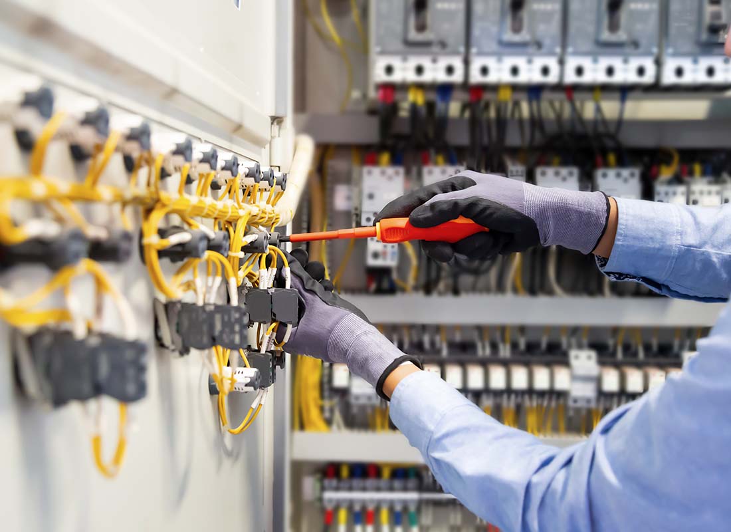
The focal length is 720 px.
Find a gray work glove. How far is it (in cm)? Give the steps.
Pixel: (503, 215)
Opposite edges: (382, 211), (606, 219)
Apparent size = √((606 - 382)² + (219 - 211)²) = 224 px
True size ≈ 22.5 cm
Depth = focal length × true size / apparent size = 720 × 22.5 / 224 = 72.3 cm
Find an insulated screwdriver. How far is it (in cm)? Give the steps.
Pixel: (397, 232)
Opposite edges: (279, 238), (488, 229)
Apparent size = √((488 - 279)² + (238 - 229)²) = 209 px
True size ≈ 19.7 cm
Depth = focal length × true size / apparent size = 720 × 19.7 / 209 = 67.9 cm
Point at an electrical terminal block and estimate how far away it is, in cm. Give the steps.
Pixel: (80, 367)
Opposite edges: (16, 363), (145, 372)
Apparent size = √((145 - 16)² + (372 - 363)²) = 129 px
True size ≈ 7.2 cm
Depth = focal length × true size / apparent size = 720 × 7.2 / 129 = 40.2 cm
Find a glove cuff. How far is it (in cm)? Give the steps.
Pixel: (567, 217)
Opposite edges: (525, 202), (604, 230)
Apparent size = √((604 - 525)² + (230 - 202)²) = 84 px
True size ≈ 8.5 cm
Depth = focal length × true size / apparent size = 720 × 8.5 / 84 = 72.9 cm
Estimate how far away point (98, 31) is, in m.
0.43
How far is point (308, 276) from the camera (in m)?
0.71
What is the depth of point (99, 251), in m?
0.43
